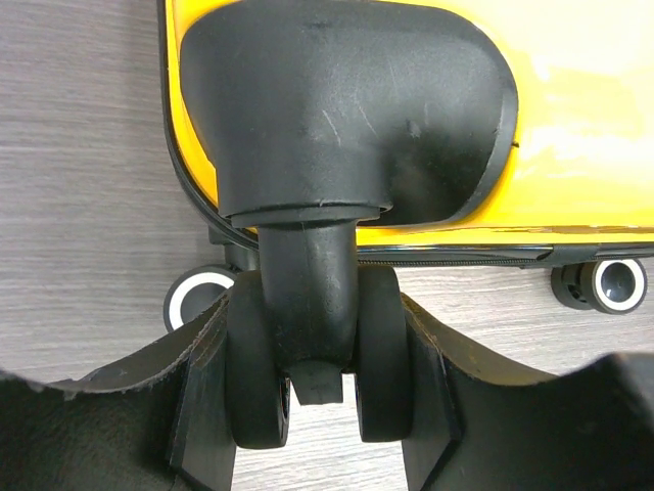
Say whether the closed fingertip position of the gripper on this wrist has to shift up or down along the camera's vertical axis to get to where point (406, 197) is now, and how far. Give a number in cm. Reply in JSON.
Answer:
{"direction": "up", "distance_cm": 3.0}

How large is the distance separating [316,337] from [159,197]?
0.750 ft

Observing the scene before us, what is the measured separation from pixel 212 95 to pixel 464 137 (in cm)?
5.4

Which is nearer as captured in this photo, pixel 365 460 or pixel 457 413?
pixel 457 413

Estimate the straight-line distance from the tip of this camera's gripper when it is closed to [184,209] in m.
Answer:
0.176

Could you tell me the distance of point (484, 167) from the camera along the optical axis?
0.298 feet

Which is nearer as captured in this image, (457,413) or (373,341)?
(457,413)

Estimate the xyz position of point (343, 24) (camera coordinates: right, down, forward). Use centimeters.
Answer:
(0.3, -4.3, 7.8)

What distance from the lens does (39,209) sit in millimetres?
263

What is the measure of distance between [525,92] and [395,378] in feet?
0.236

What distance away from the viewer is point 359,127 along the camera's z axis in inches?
3.24

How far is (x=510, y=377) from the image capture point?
0.066m

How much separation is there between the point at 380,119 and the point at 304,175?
0.066ft

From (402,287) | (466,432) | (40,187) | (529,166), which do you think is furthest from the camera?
(402,287)

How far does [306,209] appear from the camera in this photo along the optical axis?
84 mm

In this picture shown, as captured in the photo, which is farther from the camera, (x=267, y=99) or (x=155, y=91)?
(x=155, y=91)

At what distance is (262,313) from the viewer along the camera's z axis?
0.329 ft

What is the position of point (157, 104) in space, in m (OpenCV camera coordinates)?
(-0.122, -0.102, 0.285)

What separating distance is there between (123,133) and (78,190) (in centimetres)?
5.0

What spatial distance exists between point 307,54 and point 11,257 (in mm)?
274

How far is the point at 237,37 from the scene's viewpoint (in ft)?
0.254

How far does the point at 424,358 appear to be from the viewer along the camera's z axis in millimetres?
93

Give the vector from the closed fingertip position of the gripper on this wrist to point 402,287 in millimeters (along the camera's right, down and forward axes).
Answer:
(64, 15, 181)

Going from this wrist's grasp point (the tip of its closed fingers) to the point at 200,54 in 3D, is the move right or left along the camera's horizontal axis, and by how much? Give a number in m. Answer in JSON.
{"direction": "left", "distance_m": 0.022}

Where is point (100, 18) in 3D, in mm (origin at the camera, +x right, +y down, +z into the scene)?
(-159, -160, 278)

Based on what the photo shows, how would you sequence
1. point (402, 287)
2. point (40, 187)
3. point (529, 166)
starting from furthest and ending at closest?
point (402, 287)
point (40, 187)
point (529, 166)

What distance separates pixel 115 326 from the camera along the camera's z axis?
10.70 inches
